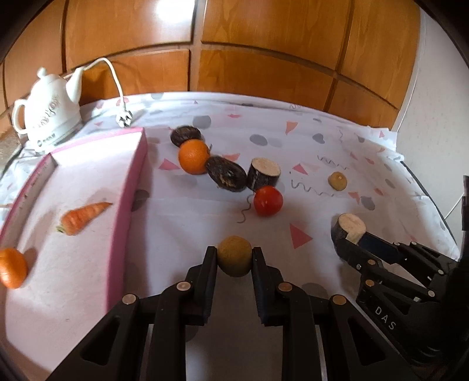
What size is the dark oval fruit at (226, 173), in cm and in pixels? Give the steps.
Real size ~ 4.6 cm
Edges: (205, 164), (246, 183)
Size in the image = sqrt((246 - 205)**2 + (183 - 164)**2) = 45 px
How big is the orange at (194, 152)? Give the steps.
Real size ~ 3.9 cm
Edges: (189, 173), (198, 139)
Size in the image = sqrt((198 - 189)**2 + (173 - 139)**2) = 35 px
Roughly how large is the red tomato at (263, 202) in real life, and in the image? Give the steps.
Real size ~ 3.0 cm
Edges: (254, 207), (281, 194)
Size in the image = sqrt((281 - 254)**2 + (207 - 194)**2) = 30 px
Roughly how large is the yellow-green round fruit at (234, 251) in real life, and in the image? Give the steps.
Real size ~ 2.7 cm
Edges: (234, 235), (234, 276)
Size in the image = 276 - 235 = 41 px
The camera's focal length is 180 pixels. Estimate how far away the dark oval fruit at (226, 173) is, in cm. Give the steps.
Distance = focal length * real size / size in the image = 180 * 4.6 / 45 = 18.4 cm
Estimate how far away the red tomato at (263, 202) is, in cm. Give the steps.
Distance = focal length * real size / size in the image = 180 * 3.0 / 30 = 18.0 cm
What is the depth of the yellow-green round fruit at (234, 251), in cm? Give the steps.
Distance = focal length * real size / size in the image = 180 * 2.7 / 41 = 11.9 cm
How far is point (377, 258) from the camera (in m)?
0.109
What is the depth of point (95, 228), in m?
0.130
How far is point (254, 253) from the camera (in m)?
0.112
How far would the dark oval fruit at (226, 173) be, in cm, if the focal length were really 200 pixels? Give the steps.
Distance = focal length * real size / size in the image = 200 * 4.6 / 45 = 20.4 cm
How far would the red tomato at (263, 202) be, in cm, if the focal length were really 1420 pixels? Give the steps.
Distance = focal length * real size / size in the image = 1420 * 3.0 / 30 = 142.0 cm
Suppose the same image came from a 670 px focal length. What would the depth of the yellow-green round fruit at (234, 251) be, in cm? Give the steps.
Distance = focal length * real size / size in the image = 670 * 2.7 / 41 = 44.1 cm
